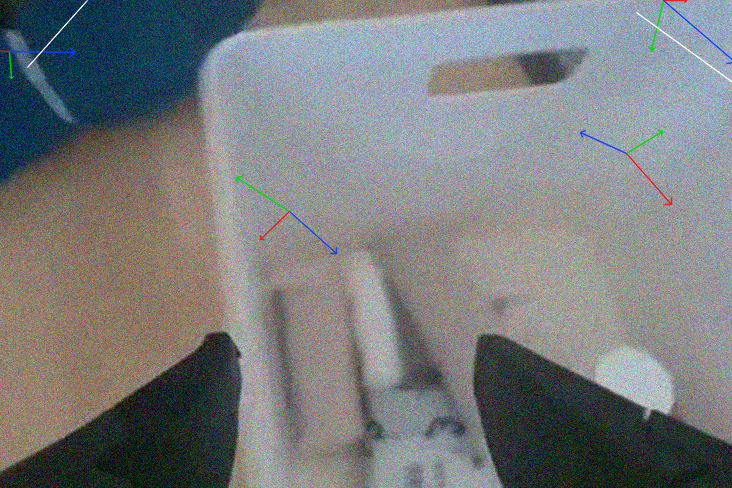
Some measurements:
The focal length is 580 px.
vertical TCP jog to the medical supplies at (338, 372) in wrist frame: 0.134 m down
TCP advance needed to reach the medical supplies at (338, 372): 0.227 m
